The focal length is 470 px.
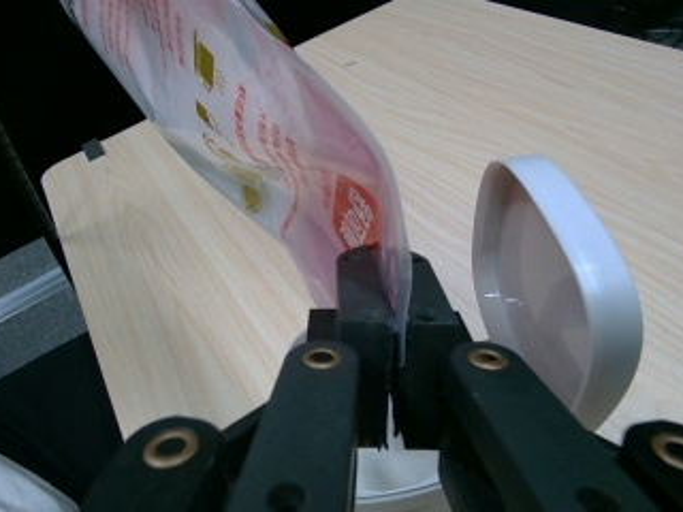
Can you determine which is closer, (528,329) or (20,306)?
(528,329)

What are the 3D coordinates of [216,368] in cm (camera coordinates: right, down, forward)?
(-8.5, 7.6, 31.4)

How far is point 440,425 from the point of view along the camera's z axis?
8.0 centimetres

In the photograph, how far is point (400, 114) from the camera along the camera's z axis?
47.5cm

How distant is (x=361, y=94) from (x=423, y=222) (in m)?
0.22

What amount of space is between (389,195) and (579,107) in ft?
1.35

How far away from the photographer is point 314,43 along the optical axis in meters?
0.62

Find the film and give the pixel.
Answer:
(314, 182)

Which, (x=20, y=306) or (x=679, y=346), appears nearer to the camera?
(x=679, y=346)

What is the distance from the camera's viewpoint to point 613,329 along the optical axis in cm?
9.8

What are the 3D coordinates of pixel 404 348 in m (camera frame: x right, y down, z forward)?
(0.011, 0.016, 0.081)

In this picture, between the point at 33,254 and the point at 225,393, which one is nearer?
the point at 225,393

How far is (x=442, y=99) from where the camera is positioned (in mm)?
478

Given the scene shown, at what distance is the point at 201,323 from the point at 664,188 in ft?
1.18

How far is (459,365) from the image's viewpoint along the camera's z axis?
0.07 m

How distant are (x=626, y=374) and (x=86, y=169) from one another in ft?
1.84

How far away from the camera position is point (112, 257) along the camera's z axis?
1.354ft

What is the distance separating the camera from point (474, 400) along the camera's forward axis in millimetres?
63
